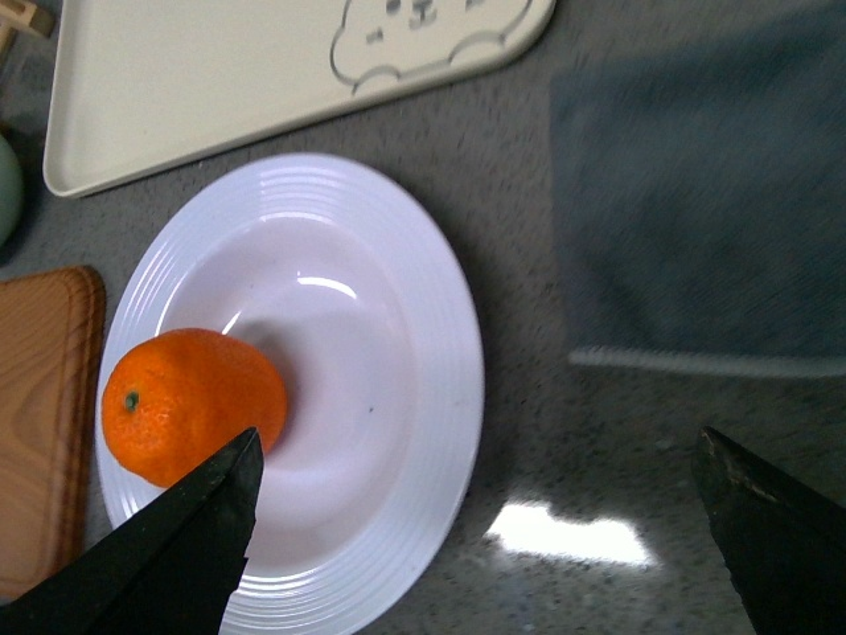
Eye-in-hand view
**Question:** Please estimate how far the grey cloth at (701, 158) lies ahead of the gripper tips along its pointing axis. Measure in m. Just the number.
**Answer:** 0.118

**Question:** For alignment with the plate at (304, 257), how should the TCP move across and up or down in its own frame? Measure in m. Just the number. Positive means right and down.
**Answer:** (-0.068, 0.034)

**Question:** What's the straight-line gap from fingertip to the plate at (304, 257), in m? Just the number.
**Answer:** 0.186

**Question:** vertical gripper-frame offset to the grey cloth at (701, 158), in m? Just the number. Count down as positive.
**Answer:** -0.027

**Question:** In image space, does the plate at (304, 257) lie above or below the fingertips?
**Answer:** above

